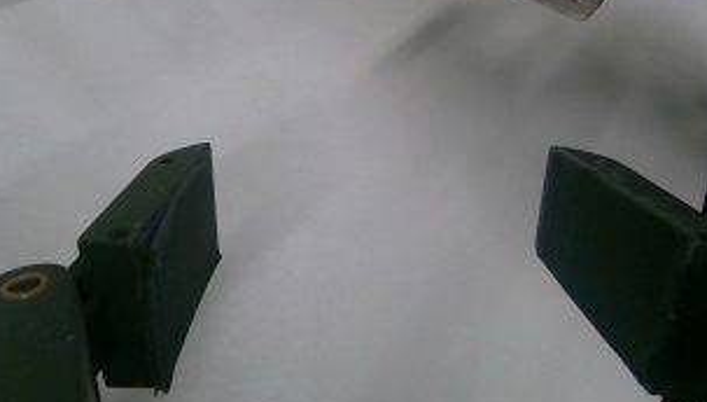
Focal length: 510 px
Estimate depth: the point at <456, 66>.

224 mm.

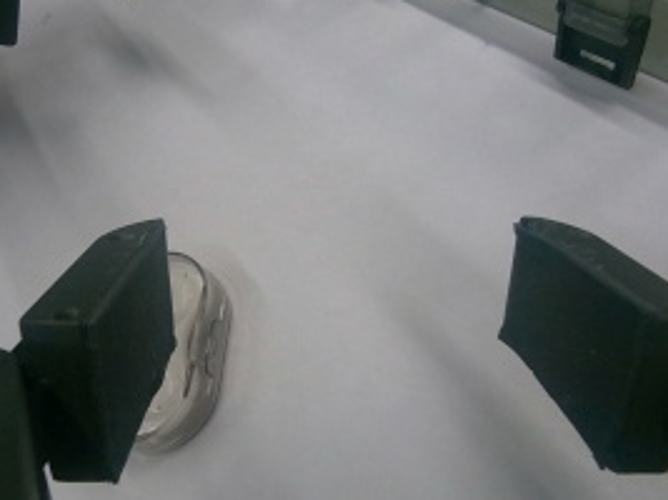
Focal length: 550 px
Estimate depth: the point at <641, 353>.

71 mm.

